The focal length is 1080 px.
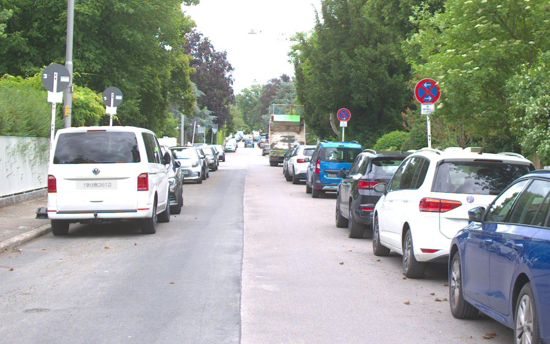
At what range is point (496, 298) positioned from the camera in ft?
29.1

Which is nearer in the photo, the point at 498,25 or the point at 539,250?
the point at 539,250

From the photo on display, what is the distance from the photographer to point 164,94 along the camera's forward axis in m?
50.6

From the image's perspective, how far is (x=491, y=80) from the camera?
23.3m

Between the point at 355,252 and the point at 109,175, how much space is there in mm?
4704

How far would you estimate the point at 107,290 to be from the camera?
12.0m

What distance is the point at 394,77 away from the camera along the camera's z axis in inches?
2253

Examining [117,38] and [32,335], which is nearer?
[32,335]

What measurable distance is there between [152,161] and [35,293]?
7.42 metres

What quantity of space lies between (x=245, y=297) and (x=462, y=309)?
2351mm

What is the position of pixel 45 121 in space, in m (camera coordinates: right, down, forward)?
(-6.18, -1.34, 28.96)

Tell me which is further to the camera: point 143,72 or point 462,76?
point 143,72

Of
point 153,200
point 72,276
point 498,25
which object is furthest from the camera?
point 498,25

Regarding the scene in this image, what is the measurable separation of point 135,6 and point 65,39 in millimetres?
2746

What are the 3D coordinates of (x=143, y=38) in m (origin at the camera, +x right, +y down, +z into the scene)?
(-4.56, -4.60, 37.28)

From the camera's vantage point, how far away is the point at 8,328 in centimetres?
944

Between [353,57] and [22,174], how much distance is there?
32.7 m

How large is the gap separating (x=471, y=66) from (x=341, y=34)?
36.5 metres

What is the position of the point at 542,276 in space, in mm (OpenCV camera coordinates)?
(1858, 722, 7480)

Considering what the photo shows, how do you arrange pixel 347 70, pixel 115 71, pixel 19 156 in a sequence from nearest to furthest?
pixel 19 156 → pixel 115 71 → pixel 347 70

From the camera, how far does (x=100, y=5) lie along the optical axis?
119ft

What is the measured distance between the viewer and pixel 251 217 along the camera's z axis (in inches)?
965

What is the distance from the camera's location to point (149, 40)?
1474 inches
